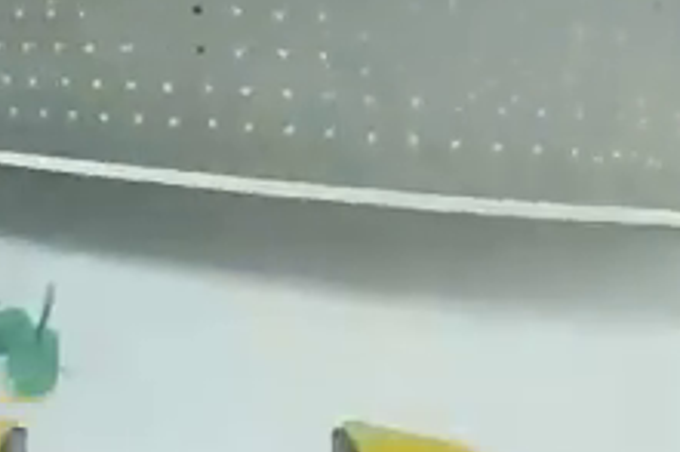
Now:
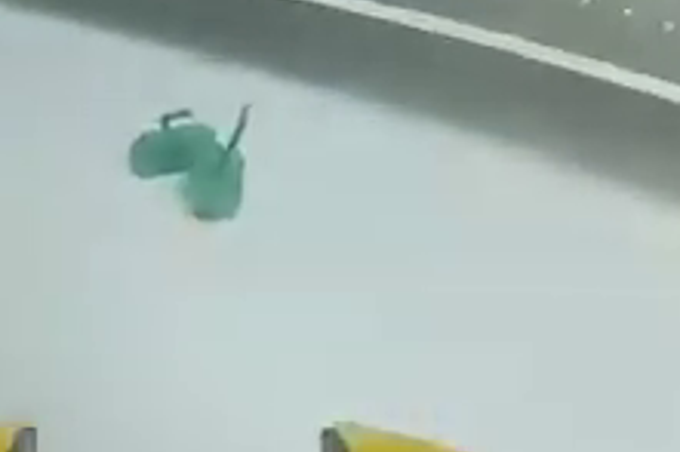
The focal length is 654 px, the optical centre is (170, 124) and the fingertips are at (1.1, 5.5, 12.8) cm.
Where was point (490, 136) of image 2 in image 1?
[296, 280]
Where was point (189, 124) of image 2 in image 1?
[1, 310]
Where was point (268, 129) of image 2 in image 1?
[76, 304]
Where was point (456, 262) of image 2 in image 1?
[269, 403]
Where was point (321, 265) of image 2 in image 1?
[139, 425]
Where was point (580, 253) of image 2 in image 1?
[394, 372]
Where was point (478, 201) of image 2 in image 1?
[285, 343]
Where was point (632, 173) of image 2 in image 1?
[444, 286]
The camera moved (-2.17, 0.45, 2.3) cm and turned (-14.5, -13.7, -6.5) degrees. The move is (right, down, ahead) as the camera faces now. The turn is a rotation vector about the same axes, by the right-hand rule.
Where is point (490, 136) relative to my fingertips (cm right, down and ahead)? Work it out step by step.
Same point in image 1: (296, 280)
Lens distortion: too large to triangulate
Estimated depth ≈ 31.4 cm
Right of the camera ≈ 16.8 cm
Down from the camera ≈ 0.6 cm
From the fingertips = (right, down, depth) - fingertips = (16.8, 0.6, 31.4) - (1.1, 5.5, 12.8) = (15.7, -4.9, 18.6) cm
Between the fingers? no
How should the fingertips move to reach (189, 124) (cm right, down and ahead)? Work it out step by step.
Same point in image 1: (1, 310)
Lens distortion: too large to triangulate
Estimated depth ≈ 36.4 cm
Right of the camera = (x - centre x) · depth / focal length = (189 - 170) · 36.4 / 654 = 1.1 cm
Down from the camera = (y - centre y) · depth / focal length = (124 - 124) · 36.4 / 654 = 0.0 cm
From the fingertips = (right, down, depth) - fingertips = (1.1, 0.0, 36.4) - (1.1, 5.5, 12.8) = (0.0, -5.5, 23.6) cm
Between the fingers? no
